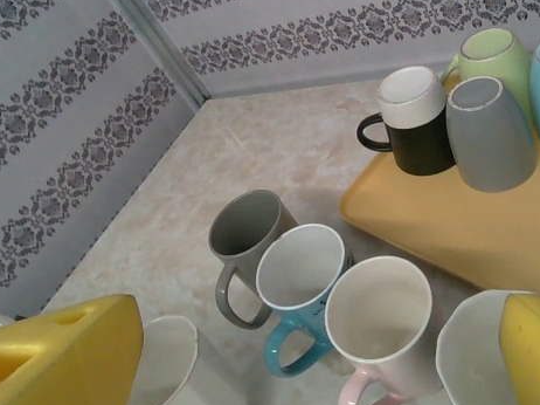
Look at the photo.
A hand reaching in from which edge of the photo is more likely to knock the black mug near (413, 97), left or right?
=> Right.
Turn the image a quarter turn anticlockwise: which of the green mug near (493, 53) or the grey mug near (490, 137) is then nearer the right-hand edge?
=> The grey mug.
